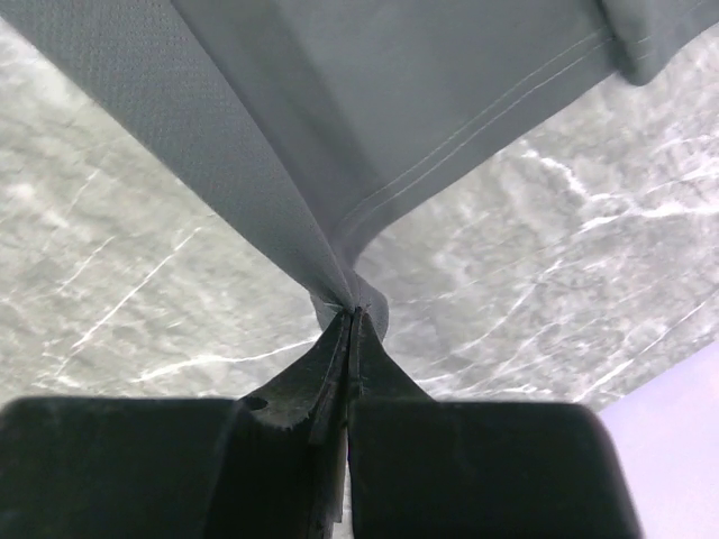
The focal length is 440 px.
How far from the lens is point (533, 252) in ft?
0.799

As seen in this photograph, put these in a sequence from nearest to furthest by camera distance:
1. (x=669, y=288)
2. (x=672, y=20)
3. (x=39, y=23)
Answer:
1. (x=39, y=23)
2. (x=672, y=20)
3. (x=669, y=288)

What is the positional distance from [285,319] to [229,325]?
0.092 ft

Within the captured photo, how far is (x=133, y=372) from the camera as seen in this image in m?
0.225

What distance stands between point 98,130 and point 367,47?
106 millimetres

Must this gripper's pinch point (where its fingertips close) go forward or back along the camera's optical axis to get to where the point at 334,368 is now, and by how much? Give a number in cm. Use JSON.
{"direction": "back", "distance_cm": 5.4}

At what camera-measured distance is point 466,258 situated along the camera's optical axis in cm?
23.5

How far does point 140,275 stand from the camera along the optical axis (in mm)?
198

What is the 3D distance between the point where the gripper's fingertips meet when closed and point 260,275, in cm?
7.9

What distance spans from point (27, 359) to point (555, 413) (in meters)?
0.249

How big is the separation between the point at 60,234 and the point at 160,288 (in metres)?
0.045

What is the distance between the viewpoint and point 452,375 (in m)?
0.284

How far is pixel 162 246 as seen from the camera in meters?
0.193

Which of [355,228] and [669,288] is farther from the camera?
[669,288]

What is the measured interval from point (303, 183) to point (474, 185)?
0.083 metres

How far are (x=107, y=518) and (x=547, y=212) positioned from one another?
235mm

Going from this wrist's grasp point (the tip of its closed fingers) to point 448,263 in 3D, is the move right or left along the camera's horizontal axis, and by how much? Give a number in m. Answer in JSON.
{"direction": "right", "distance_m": 0.048}

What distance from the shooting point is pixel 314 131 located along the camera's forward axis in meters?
0.179

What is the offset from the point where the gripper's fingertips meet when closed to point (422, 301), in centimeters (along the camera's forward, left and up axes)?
(9.5, -3.6, 0.0)

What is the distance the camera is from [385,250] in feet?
0.724

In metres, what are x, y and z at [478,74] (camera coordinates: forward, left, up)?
(0.184, -0.046, 0.081)

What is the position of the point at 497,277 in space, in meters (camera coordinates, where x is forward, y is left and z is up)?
(0.248, -0.072, -0.006)

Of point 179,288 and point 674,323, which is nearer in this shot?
point 179,288

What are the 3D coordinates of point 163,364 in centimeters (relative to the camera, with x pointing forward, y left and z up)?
(22.7, 10.6, -5.0)

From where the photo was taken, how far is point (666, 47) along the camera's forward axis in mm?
179

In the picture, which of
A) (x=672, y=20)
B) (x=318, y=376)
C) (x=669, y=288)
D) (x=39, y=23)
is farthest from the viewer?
(x=669, y=288)

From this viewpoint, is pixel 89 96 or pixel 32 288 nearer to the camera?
pixel 89 96
